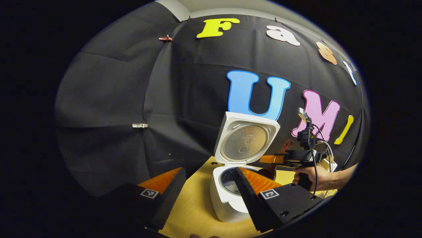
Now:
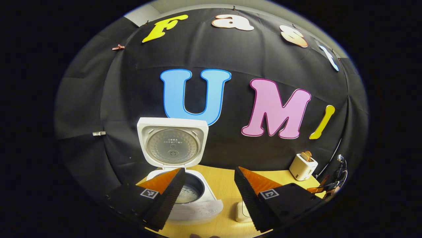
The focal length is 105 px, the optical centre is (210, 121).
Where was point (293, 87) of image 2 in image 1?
[329, 99]
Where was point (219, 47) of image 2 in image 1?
[278, 57]
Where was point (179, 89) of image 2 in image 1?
[246, 90]
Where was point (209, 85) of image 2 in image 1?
[273, 90]
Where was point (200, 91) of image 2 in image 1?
[265, 94]
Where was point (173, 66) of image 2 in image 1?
[240, 68]
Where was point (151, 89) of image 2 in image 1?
[214, 85]
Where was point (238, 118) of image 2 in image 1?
[290, 121]
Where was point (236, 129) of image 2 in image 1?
[287, 130]
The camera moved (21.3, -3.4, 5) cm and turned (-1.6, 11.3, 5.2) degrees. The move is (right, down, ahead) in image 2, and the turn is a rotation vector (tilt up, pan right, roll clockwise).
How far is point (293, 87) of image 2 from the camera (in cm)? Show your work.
Same point in image 1: (329, 99)
Lens distortion: too large to triangulate
Estimated depth ≈ 37.0 cm
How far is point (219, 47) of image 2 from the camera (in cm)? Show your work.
Same point in image 1: (278, 57)
Lens distortion: too large to triangulate
Estimated depth ≈ 38.3 cm
